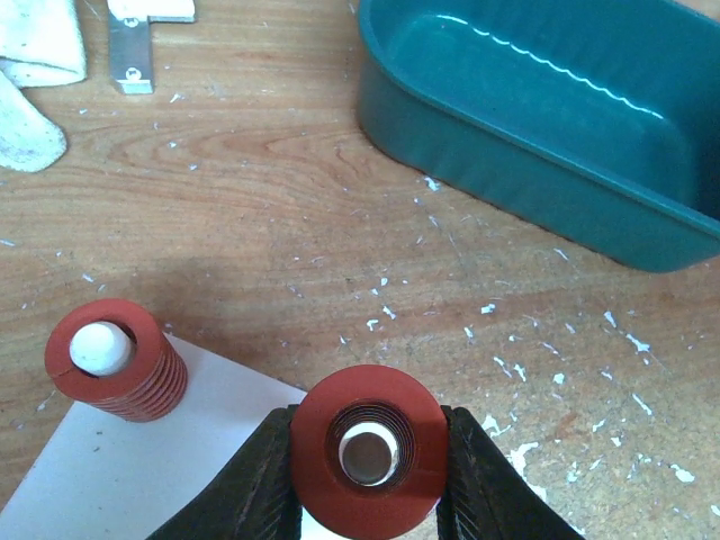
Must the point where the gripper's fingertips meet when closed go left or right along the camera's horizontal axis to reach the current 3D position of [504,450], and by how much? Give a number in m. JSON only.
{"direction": "right", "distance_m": 0.062}

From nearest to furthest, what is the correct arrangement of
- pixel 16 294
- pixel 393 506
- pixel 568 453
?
pixel 393 506
pixel 16 294
pixel 568 453

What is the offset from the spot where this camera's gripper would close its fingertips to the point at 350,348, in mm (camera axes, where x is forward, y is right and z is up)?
(110, -9, 0)

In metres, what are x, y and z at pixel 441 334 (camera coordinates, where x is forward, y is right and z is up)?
(0.217, 0.036, -0.029)

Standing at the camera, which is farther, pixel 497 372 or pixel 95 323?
pixel 497 372

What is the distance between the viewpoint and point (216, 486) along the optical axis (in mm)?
61

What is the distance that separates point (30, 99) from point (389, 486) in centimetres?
26.0

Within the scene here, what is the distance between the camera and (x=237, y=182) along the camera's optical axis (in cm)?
22.8

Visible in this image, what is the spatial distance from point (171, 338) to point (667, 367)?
25.2cm

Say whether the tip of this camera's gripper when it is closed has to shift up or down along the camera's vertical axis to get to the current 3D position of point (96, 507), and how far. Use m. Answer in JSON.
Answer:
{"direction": "down", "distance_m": 0.046}

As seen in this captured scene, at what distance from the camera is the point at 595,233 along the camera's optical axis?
0.767ft

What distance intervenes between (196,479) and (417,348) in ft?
0.36

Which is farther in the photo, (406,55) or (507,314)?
(406,55)

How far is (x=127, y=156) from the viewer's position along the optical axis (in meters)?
0.22

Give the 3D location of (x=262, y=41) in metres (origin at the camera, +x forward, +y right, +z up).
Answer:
(0.270, -0.065, 0.146)

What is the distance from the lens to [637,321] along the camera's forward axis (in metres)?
0.24

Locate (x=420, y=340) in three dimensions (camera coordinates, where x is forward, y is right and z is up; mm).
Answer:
(214, 26, -32)

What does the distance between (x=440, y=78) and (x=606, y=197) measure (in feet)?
0.46

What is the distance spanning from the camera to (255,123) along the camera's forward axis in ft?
0.80

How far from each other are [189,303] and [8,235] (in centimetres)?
8.5

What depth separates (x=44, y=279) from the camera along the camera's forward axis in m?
0.19

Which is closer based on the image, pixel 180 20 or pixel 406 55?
pixel 180 20

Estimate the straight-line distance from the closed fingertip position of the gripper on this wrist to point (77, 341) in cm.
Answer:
8.1

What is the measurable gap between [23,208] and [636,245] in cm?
30.2

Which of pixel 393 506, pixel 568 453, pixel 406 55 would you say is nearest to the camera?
pixel 393 506

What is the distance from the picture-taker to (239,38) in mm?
267

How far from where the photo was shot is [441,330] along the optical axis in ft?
0.72
